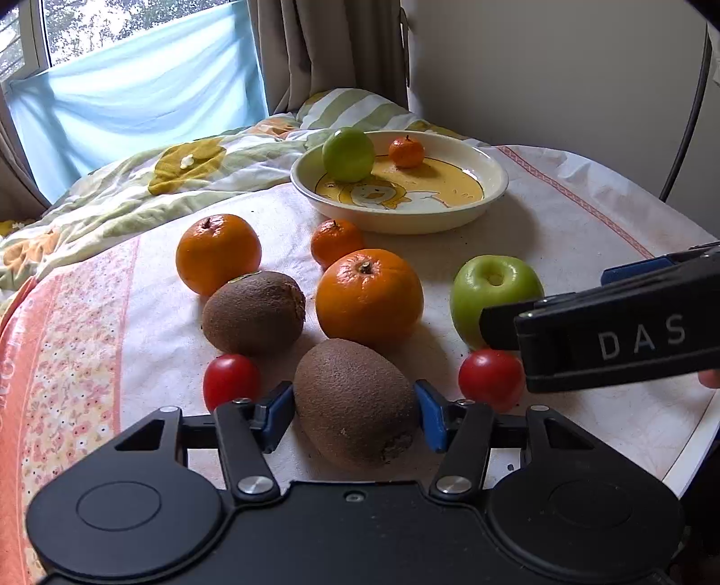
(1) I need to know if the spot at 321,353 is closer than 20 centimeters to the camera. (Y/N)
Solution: Y.
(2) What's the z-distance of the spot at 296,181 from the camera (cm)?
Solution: 26.9 centimeters.
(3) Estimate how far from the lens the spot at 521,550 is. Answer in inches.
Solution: 1.6 inches.
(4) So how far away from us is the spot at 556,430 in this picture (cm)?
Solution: 8.2 centimeters.
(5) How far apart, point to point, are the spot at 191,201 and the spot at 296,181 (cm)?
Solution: 57.1 centimeters.
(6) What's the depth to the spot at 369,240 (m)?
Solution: 0.259 meters.
